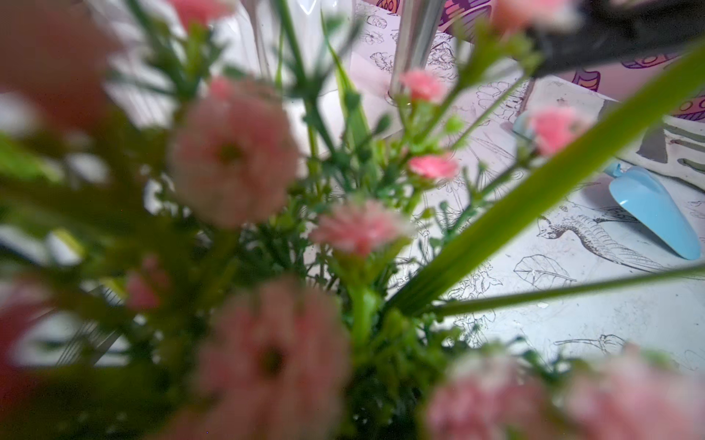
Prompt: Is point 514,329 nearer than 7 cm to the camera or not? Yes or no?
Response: no

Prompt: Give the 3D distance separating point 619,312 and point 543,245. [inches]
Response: 2.5 in

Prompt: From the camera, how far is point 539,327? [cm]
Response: 18.1 cm

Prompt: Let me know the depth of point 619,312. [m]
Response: 0.192 m

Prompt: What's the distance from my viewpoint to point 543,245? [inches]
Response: 8.8 in

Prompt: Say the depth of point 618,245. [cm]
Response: 22.8 cm

